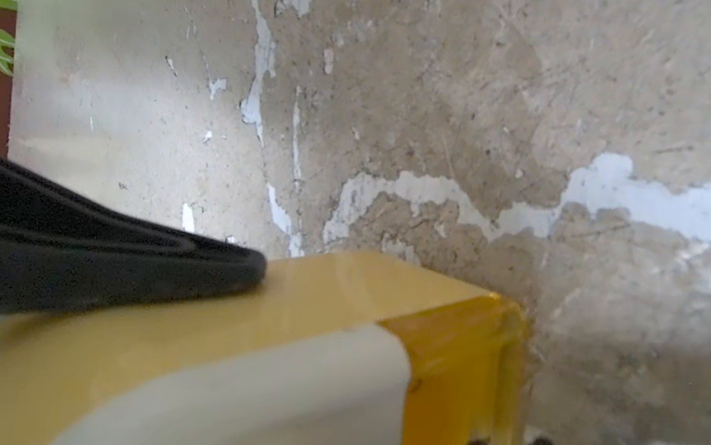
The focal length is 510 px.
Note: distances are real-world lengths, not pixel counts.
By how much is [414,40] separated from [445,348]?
77mm

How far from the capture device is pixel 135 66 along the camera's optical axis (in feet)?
1.042

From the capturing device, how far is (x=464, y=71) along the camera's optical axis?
0.395 feet

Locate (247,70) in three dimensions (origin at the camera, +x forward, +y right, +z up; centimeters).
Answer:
(21.2, -3.8, 5.5)

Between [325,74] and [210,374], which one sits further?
[325,74]

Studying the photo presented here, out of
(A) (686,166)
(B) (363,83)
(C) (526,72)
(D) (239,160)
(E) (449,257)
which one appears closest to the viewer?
(A) (686,166)

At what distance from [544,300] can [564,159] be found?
0.028 metres

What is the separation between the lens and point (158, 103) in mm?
289

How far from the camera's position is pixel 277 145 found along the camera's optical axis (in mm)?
195

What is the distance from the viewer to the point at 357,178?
157 millimetres

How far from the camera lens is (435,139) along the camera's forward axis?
0.130m

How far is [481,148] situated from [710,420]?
0.227 ft

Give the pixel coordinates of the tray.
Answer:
(453, 377)

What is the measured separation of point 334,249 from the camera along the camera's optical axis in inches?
6.63

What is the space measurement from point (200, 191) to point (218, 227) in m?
0.022

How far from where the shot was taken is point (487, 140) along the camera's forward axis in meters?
0.116

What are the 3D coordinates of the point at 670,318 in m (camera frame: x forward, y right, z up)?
(0.082, 0.056, -0.016)
